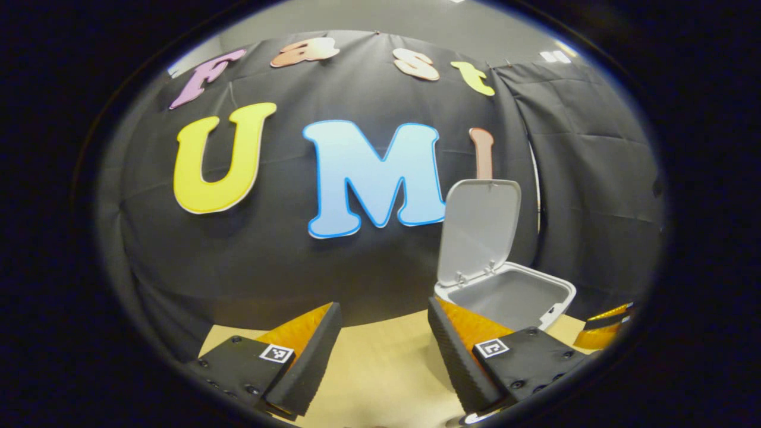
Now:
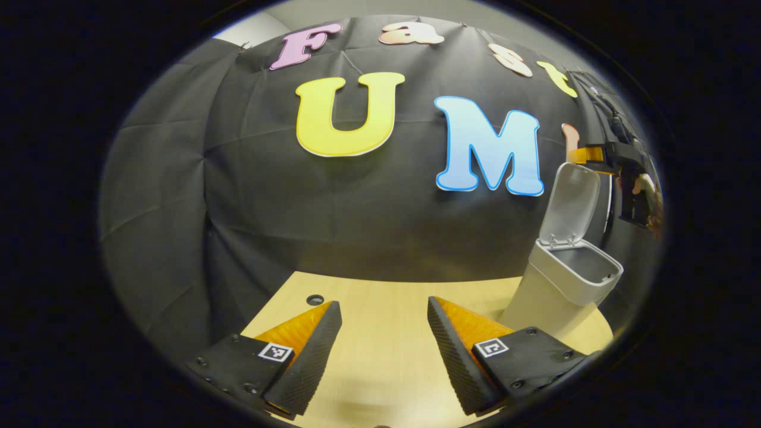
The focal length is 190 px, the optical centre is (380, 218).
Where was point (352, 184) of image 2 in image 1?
[227, 241]
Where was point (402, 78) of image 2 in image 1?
[273, 109]
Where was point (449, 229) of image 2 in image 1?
[338, 278]
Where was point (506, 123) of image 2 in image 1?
[393, 142]
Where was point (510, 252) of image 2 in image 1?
[420, 289]
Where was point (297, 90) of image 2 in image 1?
[178, 135]
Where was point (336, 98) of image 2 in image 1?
[208, 143]
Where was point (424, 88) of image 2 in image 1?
[297, 116]
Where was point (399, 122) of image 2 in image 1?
[266, 163]
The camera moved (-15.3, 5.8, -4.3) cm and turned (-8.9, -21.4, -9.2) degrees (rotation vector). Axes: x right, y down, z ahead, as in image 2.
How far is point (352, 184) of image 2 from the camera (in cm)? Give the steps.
Match in image 1: (227, 241)
Lens distortion: too large to triangulate
Depth by eye ≈ 54.1 cm
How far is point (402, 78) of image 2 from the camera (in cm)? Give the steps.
Match in image 1: (273, 109)
Lens distortion: too large to triangulate
Depth by eye ≈ 43.8 cm
